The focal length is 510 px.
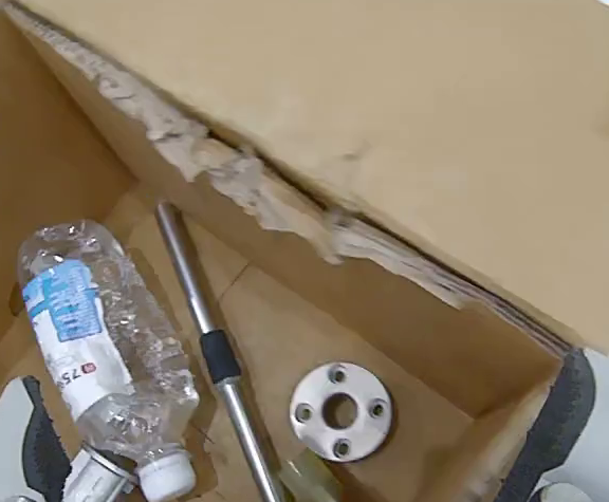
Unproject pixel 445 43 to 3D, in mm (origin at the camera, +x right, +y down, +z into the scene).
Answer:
(50, -75, 198)

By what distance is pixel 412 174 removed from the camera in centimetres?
17.8

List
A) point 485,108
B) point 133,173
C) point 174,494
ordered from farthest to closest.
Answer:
point 133,173
point 174,494
point 485,108

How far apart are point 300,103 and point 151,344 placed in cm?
16.9

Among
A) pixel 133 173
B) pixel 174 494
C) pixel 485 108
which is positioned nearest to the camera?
pixel 485 108

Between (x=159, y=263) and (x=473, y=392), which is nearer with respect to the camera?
(x=473, y=392)

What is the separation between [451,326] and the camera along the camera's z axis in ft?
0.623

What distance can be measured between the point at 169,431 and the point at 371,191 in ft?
0.604

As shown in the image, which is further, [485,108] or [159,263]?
[159,263]

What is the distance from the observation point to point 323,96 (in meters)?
0.196

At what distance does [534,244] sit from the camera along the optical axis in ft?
0.525

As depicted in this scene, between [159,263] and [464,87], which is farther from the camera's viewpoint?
[159,263]

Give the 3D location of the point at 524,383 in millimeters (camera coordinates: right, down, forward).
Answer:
(85, 52, 190)

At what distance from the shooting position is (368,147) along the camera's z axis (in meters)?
0.185

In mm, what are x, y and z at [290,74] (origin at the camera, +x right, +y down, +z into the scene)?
(-7, -65, 202)

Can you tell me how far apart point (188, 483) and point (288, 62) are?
21.8 centimetres

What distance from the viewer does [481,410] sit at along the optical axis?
25.5 cm

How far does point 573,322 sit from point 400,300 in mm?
70

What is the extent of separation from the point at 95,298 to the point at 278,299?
10.8 centimetres

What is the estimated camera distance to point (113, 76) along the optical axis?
0.226 metres

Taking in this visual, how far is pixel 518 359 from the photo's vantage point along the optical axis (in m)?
0.177

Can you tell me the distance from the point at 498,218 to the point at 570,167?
31mm

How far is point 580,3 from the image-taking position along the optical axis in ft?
0.653
